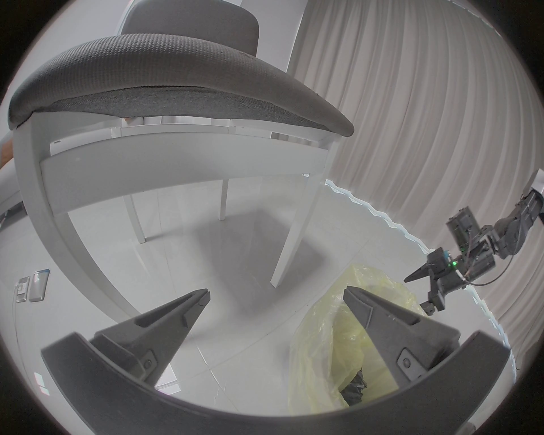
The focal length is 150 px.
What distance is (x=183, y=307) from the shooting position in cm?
6.3

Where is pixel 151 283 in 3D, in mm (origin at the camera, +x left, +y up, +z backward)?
(347, -187, -325)

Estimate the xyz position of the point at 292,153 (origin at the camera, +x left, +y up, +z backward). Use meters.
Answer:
(-0.024, 0.076, -0.164)

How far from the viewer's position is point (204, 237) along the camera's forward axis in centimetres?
52.4

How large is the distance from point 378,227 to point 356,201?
418 mm

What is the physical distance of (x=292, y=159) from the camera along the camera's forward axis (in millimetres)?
170

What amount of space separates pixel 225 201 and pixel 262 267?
303mm

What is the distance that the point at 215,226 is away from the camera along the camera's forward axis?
589 millimetres

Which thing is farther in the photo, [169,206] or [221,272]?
[169,206]

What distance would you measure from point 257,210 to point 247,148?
0.648m

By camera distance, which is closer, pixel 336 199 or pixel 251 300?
pixel 251 300

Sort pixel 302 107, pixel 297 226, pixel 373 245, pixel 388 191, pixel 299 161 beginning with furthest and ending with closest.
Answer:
pixel 388 191
pixel 373 245
pixel 297 226
pixel 299 161
pixel 302 107

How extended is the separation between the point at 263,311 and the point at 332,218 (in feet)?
2.332

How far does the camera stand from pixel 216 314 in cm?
32.0

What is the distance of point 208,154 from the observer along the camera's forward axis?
0.102 meters

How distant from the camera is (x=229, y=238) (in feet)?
1.808

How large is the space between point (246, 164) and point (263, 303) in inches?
14.87

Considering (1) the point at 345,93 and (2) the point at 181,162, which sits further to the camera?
(1) the point at 345,93

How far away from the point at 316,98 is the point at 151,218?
2.342 ft

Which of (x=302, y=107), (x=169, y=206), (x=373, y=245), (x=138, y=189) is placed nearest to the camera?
(x=138, y=189)

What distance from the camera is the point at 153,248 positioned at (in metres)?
0.419

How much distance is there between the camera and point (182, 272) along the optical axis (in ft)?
1.269

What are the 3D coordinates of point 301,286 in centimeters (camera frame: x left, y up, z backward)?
(-9.1, -21.9, -44.7)
